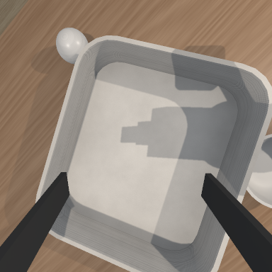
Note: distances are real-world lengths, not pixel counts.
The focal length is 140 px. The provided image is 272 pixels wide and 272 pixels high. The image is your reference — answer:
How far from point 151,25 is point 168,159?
17.8cm

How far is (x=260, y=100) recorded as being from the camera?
14.6cm

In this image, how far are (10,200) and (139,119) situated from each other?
0.231 meters

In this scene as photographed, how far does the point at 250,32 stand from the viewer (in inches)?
7.21

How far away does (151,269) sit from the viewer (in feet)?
0.496

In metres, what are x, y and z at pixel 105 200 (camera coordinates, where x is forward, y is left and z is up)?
(0.194, 0.041, -0.088)

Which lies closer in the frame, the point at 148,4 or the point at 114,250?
the point at 114,250

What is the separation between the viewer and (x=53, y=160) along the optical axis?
0.159 m

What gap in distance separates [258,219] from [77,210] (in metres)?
0.230

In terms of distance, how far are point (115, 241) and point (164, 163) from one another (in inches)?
4.36

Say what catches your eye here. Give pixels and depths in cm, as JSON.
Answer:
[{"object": "tray", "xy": [154, 151], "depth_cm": 18.9}, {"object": "ball", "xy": [70, 44], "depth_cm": 16.3}]

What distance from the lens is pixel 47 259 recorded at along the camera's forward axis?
20.4 centimetres

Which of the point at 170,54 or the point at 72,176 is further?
the point at 72,176

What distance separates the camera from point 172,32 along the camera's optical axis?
0.191 meters

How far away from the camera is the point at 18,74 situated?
8.22 inches

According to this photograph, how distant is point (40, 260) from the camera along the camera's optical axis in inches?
8.05

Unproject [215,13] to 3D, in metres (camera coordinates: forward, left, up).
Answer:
(0.187, -0.099, 0.154)
